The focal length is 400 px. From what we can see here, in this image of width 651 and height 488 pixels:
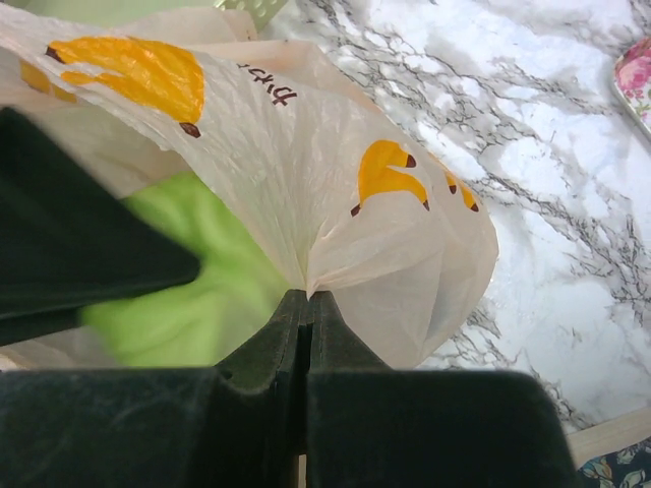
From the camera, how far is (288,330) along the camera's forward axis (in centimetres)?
10.1

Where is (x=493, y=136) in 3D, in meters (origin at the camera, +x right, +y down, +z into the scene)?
(0.149, -0.099, 0.357)

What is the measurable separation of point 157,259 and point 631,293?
1.286 ft

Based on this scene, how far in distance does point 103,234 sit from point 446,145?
30.3 centimetres

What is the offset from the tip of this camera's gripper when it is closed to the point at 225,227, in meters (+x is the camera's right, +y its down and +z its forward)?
(-0.034, -0.027, 0.008)

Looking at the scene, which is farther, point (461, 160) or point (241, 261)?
point (461, 160)

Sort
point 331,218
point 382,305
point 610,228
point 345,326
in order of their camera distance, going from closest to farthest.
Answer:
point 345,326 < point 331,218 < point 382,305 < point 610,228

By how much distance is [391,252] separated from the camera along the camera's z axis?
15.5 cm

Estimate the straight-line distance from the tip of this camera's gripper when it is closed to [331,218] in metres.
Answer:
0.03

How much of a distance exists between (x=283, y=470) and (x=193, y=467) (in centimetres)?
4.1

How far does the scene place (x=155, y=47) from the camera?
5.85 inches

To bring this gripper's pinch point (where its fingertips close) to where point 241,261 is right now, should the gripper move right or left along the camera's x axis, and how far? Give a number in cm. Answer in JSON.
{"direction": "left", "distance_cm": 2.7}

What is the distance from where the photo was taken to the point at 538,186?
1.165 feet

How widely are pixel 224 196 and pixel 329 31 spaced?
0.951ft

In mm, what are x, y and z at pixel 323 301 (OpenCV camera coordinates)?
(-1, 18, 127)

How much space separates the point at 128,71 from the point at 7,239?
7.2 centimetres

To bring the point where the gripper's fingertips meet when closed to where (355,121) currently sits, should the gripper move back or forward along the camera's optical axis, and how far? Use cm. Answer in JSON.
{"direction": "forward", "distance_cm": 2.0}

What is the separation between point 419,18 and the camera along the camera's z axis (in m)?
0.36

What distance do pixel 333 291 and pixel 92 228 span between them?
8.6 centimetres

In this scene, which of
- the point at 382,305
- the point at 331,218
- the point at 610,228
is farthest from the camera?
the point at 610,228

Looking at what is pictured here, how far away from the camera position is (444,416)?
0.03 m

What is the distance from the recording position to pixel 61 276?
0.12 meters

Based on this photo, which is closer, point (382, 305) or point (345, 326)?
point (345, 326)

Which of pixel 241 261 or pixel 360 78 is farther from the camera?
pixel 360 78

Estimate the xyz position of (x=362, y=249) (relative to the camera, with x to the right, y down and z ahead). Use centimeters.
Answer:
(1.3, 0.1, 14.8)

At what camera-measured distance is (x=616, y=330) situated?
1.157 feet

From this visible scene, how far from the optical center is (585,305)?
35.5 cm
